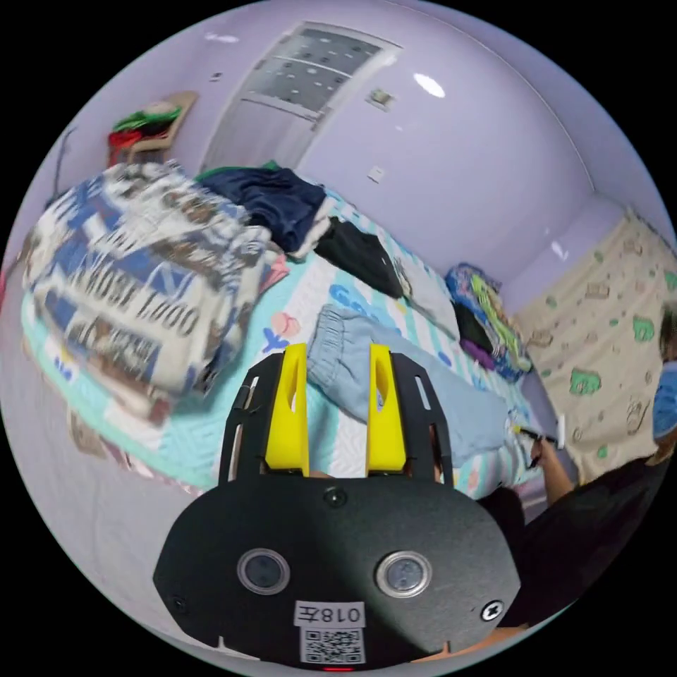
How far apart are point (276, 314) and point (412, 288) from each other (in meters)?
0.586

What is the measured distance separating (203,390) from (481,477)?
0.694 m

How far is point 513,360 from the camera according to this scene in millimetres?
1007

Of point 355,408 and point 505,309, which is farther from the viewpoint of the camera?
point 505,309

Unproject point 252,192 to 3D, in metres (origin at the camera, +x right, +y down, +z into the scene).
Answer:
(-0.207, -0.358, 0.359)

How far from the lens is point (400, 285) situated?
0.696 m

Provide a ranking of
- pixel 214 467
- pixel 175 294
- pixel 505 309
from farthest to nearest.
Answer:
pixel 505 309, pixel 214 467, pixel 175 294

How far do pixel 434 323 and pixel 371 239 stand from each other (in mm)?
449

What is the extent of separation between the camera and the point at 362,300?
548 mm

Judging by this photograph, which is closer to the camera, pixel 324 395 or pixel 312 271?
pixel 324 395

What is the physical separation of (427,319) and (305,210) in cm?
60.5

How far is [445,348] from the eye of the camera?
72.1cm

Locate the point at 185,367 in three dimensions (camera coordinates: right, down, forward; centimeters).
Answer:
(-11.3, 1.7, 11.8)

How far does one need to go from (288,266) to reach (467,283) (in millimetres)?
1513

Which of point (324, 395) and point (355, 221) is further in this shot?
point (355, 221)

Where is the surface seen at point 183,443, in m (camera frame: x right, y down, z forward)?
(-0.171, 0.108, 0.158)

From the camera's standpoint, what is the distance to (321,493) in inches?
1.85

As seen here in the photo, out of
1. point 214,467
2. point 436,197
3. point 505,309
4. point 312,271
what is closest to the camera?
point 214,467

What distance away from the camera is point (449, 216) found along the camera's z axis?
4.072 ft

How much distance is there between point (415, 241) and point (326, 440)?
167.4 cm

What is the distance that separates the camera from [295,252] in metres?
0.431

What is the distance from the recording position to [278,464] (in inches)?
2.41

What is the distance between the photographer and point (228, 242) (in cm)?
18.8
